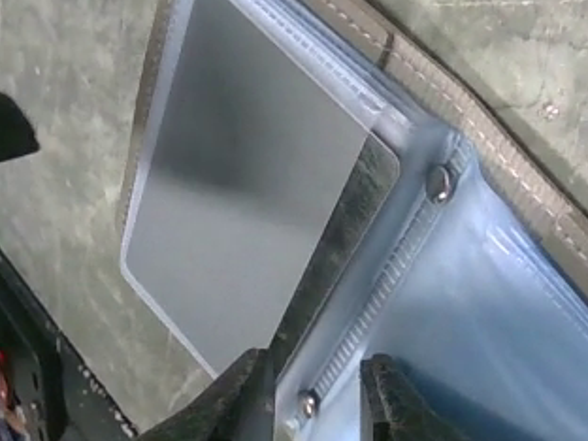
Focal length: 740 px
### Camera-wise, the surface at column 475, row 400 or the surface at column 93, row 245, which is closer?
Options: the surface at column 475, row 400 | the surface at column 93, row 245
the surface at column 475, row 400

### In this picture, how far from the camera is the surface at column 451, row 287?
Options: 124 mm | 365 mm | 213 mm | 626 mm
124 mm

### please estimate depth for the surface at column 473, row 34
Options: 221 mm | 121 mm
121 mm

### Could you check which is nearer to the camera, the surface at column 287, row 409 or the surface at column 517, row 240?
Options: the surface at column 517, row 240 | the surface at column 287, row 409
the surface at column 517, row 240

